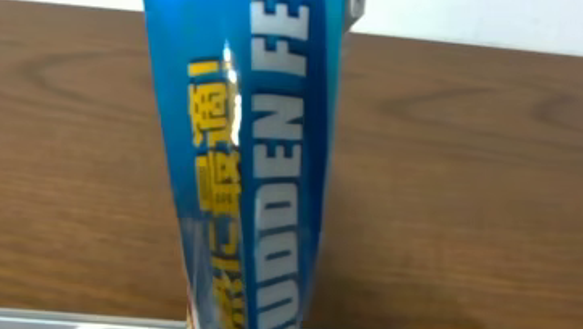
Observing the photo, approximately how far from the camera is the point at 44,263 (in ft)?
1.024

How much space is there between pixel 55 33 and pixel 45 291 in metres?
0.262

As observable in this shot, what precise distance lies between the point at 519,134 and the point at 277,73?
0.437 m

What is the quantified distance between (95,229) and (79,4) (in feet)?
0.855

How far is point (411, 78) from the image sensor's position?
1.595 feet

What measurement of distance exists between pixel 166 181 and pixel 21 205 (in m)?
0.099

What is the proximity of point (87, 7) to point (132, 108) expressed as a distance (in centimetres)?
15.0

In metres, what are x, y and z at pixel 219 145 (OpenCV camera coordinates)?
(-0.009, -0.002, 0.061)

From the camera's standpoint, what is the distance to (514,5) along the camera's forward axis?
497 mm

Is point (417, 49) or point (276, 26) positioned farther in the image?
point (417, 49)

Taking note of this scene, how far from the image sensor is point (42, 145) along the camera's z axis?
0.375 metres

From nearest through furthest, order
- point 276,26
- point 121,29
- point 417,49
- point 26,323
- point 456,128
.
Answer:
point 276,26
point 26,323
point 456,128
point 121,29
point 417,49

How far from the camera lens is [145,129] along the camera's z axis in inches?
15.74

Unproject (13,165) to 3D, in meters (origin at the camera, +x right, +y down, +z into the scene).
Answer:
(-0.200, 0.000, 0.360)

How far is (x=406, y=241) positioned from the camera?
1.193 feet

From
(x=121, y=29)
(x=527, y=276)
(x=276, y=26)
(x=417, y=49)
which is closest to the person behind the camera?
(x=276, y=26)

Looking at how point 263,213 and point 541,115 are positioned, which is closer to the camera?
point 263,213

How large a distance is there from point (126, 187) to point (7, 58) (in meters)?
0.181

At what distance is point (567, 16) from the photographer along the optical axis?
0.507m

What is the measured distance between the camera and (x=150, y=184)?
1.200 feet

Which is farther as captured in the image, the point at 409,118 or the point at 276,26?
the point at 409,118

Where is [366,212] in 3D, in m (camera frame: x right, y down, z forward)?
(0.052, 0.034, 0.376)

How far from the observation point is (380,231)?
36.7cm
